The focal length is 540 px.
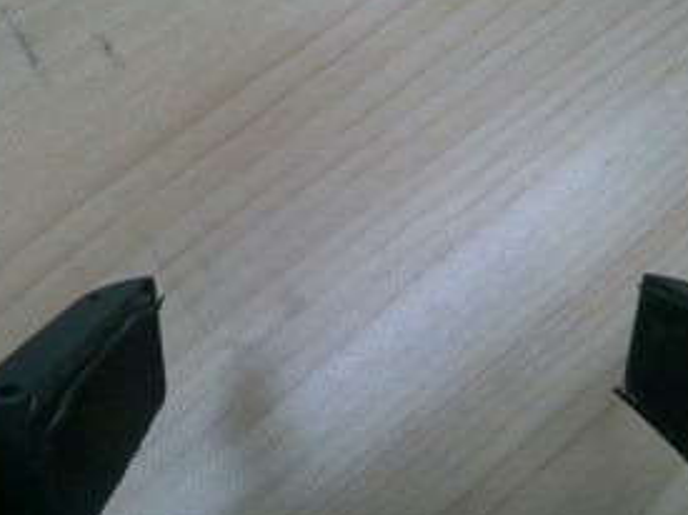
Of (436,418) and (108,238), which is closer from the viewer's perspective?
(436,418)

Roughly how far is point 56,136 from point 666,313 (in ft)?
0.499

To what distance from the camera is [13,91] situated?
0.515ft

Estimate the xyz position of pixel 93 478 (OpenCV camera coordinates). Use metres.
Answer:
(-0.034, 0.030, 0.071)

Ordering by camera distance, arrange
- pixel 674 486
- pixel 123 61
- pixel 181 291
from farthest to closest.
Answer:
pixel 123 61 → pixel 181 291 → pixel 674 486

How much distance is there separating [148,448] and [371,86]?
106 millimetres

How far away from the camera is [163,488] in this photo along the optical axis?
4.51 inches

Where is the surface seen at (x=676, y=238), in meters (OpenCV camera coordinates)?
(0.077, -0.004, 0.126)

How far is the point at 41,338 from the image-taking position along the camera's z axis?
0.235 feet

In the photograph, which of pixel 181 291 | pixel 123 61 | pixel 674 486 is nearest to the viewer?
pixel 674 486

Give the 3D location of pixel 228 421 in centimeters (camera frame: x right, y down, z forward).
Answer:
(-2.5, 3.6, 11.9)

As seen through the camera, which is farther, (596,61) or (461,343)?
(596,61)

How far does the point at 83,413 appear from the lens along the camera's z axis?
69 mm

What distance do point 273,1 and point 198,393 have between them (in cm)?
11.5

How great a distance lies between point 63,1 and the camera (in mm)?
169

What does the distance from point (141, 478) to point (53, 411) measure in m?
0.061

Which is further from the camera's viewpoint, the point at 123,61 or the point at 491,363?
the point at 123,61

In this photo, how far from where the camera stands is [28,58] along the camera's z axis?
16.1 cm

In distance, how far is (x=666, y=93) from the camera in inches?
5.51

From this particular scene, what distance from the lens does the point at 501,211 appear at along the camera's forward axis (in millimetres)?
132

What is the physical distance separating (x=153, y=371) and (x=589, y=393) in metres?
0.088

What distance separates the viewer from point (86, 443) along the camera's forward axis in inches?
2.73
